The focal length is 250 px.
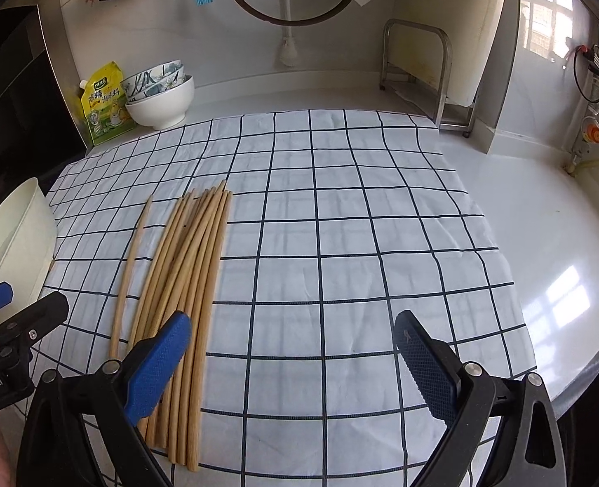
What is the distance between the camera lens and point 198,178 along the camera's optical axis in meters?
0.265

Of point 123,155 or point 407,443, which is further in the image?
point 123,155

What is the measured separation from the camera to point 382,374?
134mm

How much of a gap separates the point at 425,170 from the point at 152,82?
16.23 inches

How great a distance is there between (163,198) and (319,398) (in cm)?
24.5

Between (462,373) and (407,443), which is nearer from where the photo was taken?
(462,373)

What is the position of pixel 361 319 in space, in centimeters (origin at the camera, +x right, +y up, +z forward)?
(4.1, -5.0, 15.8)

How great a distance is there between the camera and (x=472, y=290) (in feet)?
0.530

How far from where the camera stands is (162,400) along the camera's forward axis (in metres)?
0.122

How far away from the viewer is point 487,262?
0.175 m

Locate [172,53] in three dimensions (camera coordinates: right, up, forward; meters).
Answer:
(-0.246, 0.377, 0.346)

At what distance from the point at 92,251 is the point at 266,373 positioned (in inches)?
9.00

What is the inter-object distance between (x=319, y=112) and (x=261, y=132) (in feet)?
0.267

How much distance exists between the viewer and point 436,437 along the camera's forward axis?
0.335 ft

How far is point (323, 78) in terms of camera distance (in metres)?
0.432

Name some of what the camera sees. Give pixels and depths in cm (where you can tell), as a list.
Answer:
- single chopstick (129, 268): 18.6 cm
- tub (6, 252)

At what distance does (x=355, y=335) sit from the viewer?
0.497 feet

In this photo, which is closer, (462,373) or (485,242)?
(462,373)
